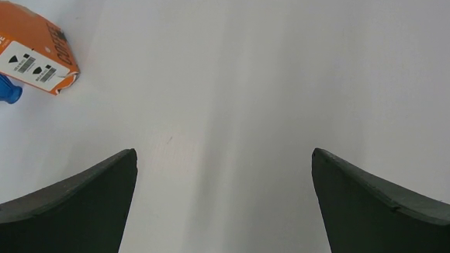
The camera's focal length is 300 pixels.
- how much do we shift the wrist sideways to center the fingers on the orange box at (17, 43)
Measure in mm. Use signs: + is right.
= -255
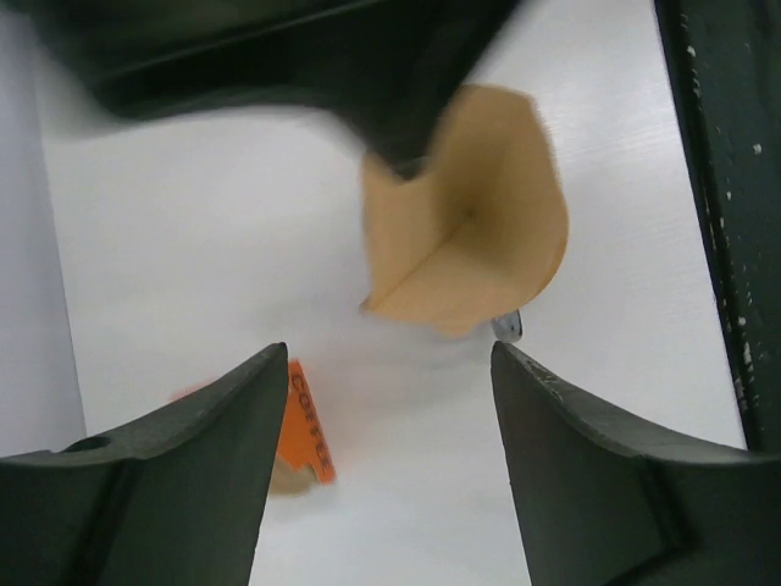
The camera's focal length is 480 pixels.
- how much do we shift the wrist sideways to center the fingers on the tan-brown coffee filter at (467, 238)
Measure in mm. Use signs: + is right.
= +46
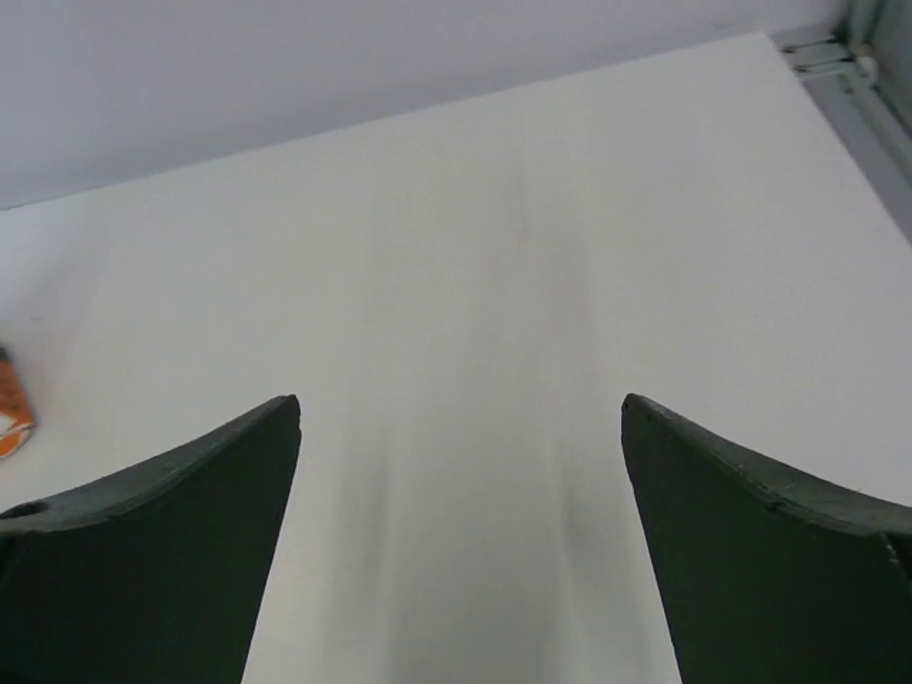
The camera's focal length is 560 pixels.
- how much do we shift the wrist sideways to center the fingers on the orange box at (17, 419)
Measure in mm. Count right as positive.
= -315
